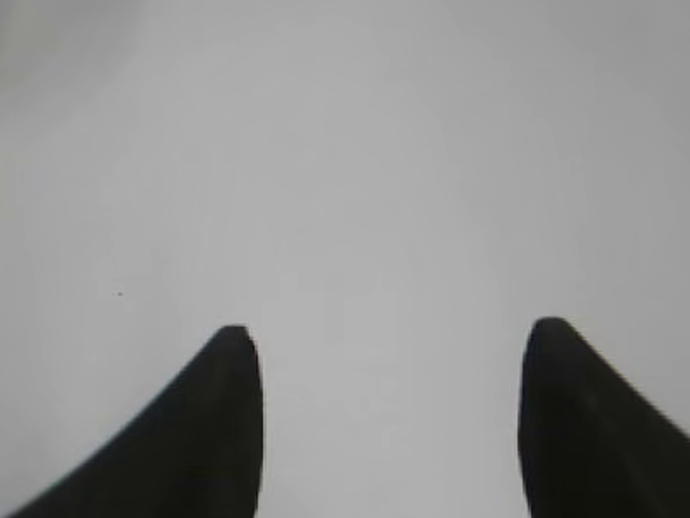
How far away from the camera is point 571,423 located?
0.307ft

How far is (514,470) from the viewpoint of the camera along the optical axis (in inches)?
12.32

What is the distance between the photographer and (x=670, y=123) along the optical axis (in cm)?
39.3

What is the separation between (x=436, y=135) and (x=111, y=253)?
16.2 centimetres

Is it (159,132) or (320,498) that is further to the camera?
(159,132)

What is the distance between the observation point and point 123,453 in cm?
8.8

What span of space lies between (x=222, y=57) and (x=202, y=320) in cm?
16.4

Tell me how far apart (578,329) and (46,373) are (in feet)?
0.723

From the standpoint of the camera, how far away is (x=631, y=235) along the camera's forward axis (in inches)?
14.24

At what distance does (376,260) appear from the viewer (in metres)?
0.372

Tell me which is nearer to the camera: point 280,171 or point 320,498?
point 320,498

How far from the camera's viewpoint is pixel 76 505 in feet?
0.260

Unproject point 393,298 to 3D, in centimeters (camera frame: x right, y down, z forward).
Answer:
(2.1, 1.7, 36.0)

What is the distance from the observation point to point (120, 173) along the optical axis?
1.376 feet

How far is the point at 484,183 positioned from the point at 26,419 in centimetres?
21.9

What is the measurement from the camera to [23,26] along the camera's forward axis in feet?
1.613

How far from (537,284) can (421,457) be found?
9.0cm

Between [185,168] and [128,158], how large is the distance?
0.102 ft

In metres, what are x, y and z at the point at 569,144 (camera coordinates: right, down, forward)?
(0.108, -0.055, 0.394)

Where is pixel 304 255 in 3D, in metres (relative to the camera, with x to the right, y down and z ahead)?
(-0.018, -0.002, 0.378)
